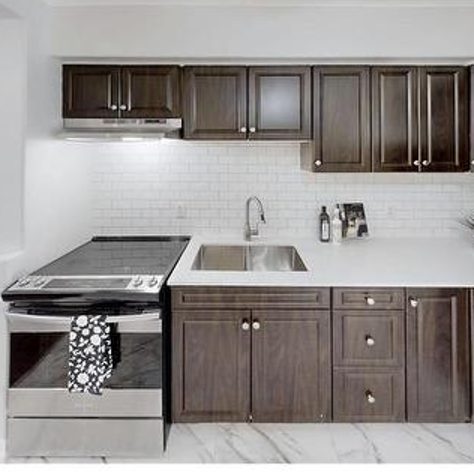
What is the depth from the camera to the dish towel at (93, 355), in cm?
198.1
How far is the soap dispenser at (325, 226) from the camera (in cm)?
305.5
